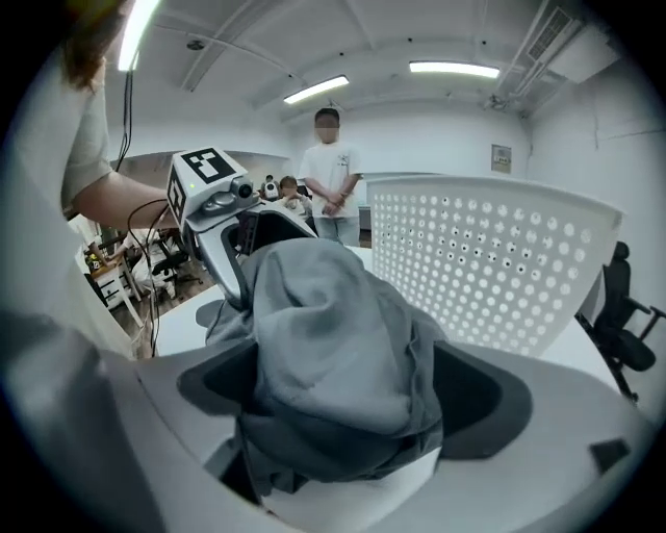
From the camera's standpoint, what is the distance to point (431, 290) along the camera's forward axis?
0.214 meters

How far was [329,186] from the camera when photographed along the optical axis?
1.141 m

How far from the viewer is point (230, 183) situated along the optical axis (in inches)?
5.54

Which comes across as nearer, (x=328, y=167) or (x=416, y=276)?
(x=416, y=276)

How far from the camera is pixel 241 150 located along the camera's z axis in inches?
109.55

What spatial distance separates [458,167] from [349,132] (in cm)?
262.2

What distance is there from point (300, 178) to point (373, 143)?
119.21 inches

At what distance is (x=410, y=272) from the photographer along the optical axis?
0.243m

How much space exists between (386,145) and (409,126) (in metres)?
0.667

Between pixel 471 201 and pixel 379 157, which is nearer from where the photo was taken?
pixel 471 201

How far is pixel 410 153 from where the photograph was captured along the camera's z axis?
2828mm

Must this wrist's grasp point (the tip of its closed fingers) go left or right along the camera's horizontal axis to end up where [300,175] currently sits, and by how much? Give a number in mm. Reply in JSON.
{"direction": "left", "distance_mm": 307}

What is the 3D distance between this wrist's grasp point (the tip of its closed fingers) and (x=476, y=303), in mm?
184

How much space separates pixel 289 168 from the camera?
13.962ft

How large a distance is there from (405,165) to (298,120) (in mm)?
3161

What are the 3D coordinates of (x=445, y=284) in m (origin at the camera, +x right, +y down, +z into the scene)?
(0.148, 0.028, 0.190)

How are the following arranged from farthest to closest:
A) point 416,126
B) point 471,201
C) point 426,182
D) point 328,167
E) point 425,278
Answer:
point 416,126 > point 328,167 > point 425,278 > point 426,182 > point 471,201

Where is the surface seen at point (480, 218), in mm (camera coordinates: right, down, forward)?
(154, -50, 132)

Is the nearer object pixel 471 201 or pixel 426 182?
pixel 471 201

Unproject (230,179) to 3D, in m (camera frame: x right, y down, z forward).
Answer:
(-0.117, -0.092, 0.138)

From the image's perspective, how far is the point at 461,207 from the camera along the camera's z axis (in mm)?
147

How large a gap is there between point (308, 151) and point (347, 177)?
0.415 m

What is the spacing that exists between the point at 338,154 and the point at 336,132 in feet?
0.658

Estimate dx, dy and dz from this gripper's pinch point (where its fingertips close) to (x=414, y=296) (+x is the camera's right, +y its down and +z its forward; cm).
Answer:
(13.5, 0.1, 14.0)

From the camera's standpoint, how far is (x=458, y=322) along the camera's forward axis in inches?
7.07

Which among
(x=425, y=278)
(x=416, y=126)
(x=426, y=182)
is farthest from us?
(x=416, y=126)
